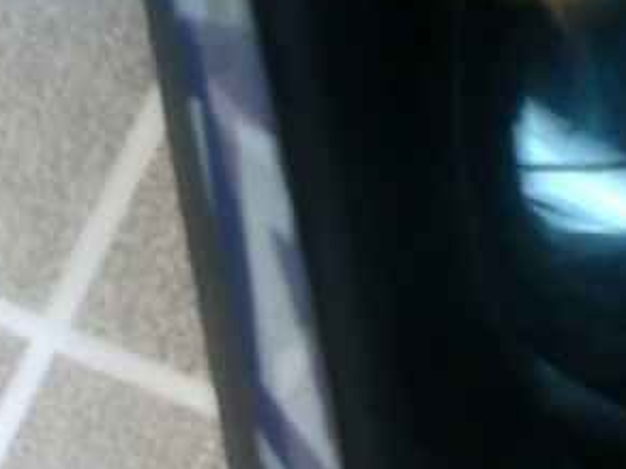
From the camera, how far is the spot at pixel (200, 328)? Looks like 11.8 cm.
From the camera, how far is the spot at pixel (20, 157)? Looks like 11.1 cm.
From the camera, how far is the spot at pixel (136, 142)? Looks like 11.3 cm.
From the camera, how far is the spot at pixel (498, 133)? Looks like 11.6 cm.
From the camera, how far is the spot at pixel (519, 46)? Looks like 11.5 cm.
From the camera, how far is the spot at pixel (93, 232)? Looks like 11.4 cm.
